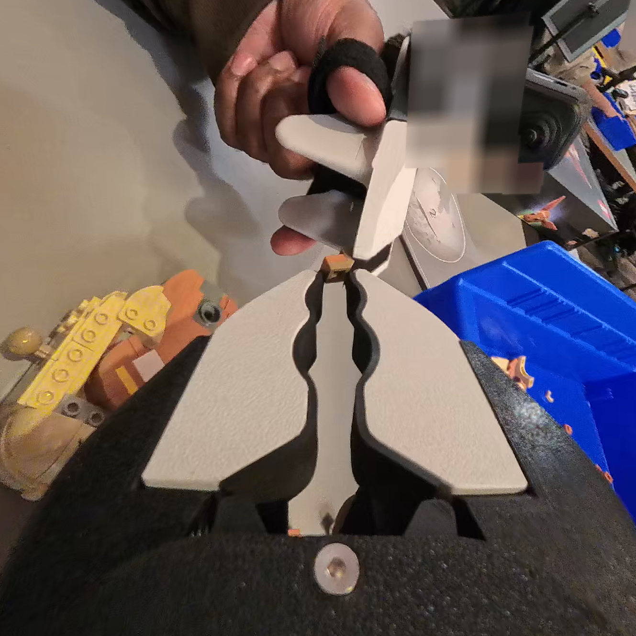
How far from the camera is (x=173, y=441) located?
72 mm

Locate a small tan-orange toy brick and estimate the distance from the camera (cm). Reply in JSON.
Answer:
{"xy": [336, 267], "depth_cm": 13.3}

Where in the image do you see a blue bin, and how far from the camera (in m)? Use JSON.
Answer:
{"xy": [598, 363], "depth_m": 0.355}

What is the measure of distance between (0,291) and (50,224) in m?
0.039

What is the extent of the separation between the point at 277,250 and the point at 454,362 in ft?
0.394

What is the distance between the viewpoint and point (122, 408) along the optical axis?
7.9 cm

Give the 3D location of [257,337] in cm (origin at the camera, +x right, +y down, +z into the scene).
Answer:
(-1.4, 0.4, 9.6)

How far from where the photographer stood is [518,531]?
0.058 meters

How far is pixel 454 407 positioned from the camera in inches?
3.05

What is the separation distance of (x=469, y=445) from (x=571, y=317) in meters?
0.265

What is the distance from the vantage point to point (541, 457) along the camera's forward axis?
68 millimetres

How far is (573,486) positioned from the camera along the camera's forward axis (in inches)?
2.50

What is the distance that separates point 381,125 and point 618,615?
0.156 m

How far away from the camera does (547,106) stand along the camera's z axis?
192mm

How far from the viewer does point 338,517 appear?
219 mm

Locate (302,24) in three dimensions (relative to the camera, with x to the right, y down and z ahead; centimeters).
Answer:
(-0.7, -14.4, 18.2)

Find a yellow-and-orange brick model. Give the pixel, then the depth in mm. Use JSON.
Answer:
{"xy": [101, 348], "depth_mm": 147}
